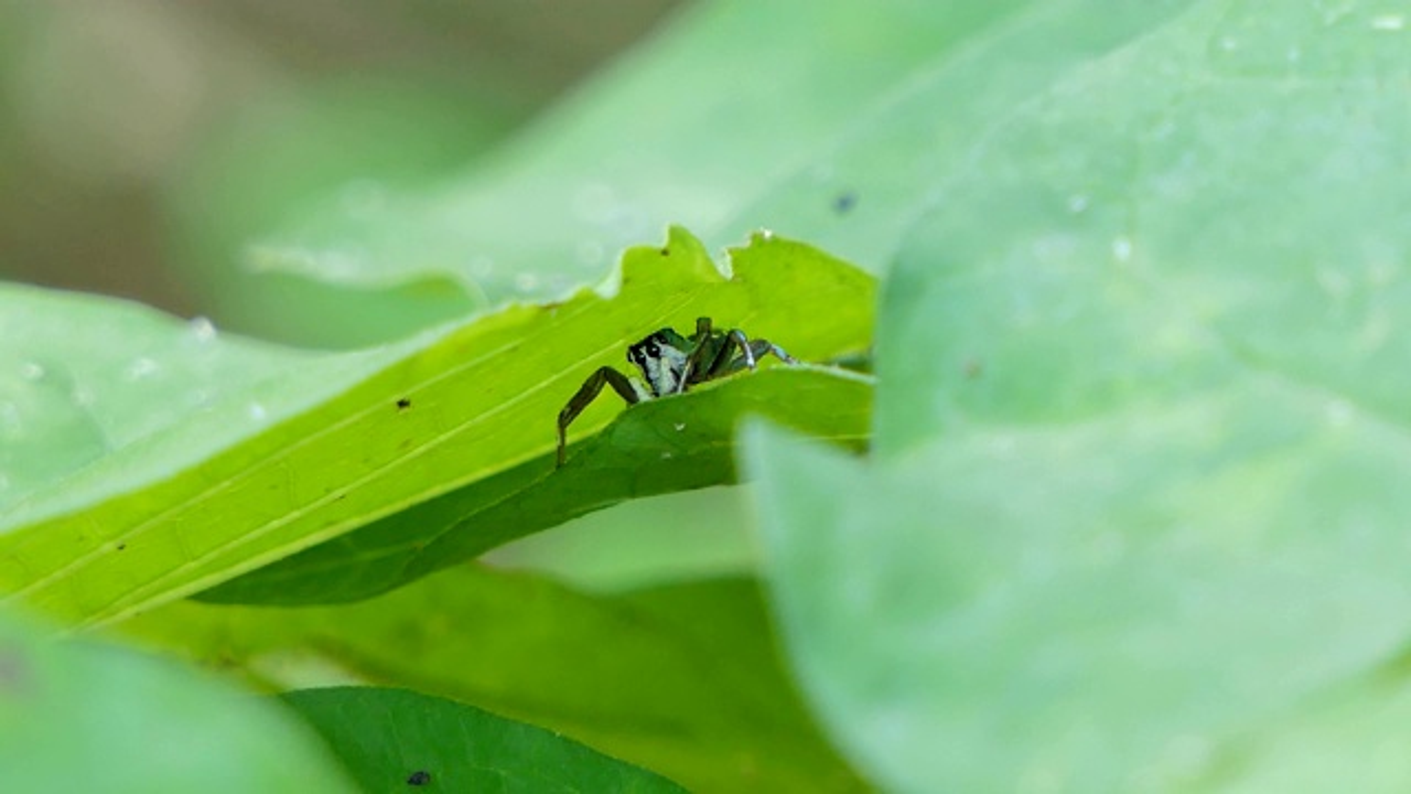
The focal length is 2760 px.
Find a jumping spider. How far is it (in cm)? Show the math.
Position in the image: (671, 369)
Edge pixels: (558, 413), (772, 342)
Size in pixels = √((772 - 558)² + (413 - 342)²) = 225 px
Actual size ≈ 1.3 cm
Distance = focal length · actual size / size in pixels = 2760 · 1.3 / 225 = 15.9 cm
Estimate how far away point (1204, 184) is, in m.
0.125
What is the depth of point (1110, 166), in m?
0.126
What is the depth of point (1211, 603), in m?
0.107
